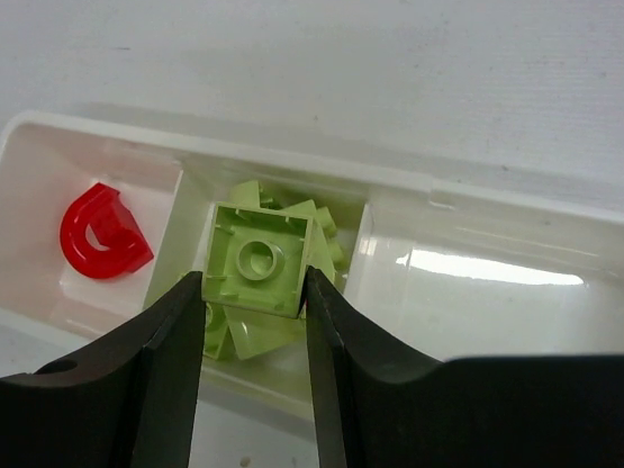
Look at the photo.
To reach the red arch brick located at column 102, row 232 starting at the pale green square brick located at column 256, row 259, which would be the wrong way to move in the image, left or right?
Answer:
Right
If the photo were cut vertically halfway between the red arch brick located at column 102, row 232 and the pale green square brick located at column 256, row 259, would the red arch brick located at column 102, row 232 be on the left or right piece?
Answer:
Left
Were the white three-compartment tray located at column 495, row 200 exchanged with an item placed at the very middle of the picture, in which direction, right or left, would the item be carried?
Answer:
Right
Which direction should the red arch brick located at column 102, row 232 be pushed, toward the camera or away from the camera, so it ends up the same distance from the lens as the pale green square brick located at column 256, row 259?
Answer:
Toward the camera
